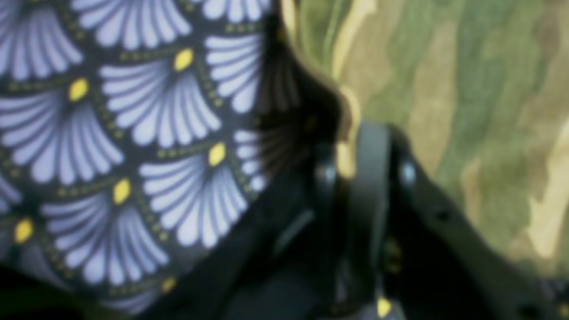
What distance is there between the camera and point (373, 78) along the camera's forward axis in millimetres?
117

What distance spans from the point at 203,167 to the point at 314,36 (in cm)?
4.8

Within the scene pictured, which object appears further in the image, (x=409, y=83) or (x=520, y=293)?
(x=409, y=83)

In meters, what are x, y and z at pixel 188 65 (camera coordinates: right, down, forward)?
(-0.026, -0.026, 0.122)

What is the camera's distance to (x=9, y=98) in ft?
0.400

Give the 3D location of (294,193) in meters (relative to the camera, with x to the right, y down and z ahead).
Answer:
(0.002, 0.007, 0.088)

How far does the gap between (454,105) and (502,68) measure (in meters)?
0.019

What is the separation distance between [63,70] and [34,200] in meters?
0.035

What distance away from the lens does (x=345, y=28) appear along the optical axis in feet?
0.388

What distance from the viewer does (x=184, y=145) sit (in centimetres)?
12.2

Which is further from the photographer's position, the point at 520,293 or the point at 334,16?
the point at 334,16

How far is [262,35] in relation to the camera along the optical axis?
12.2 cm

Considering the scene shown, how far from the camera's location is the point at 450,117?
0.378 ft

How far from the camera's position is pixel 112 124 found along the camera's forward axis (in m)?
0.122

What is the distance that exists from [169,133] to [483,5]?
0.098m

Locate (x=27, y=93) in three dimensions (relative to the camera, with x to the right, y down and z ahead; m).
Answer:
(-0.066, -0.017, 0.122)

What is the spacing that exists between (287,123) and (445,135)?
46mm

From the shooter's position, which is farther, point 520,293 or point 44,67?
point 44,67

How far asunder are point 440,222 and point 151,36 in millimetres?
92

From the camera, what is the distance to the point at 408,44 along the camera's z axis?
0.388 ft

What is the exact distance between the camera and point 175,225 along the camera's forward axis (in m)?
0.121
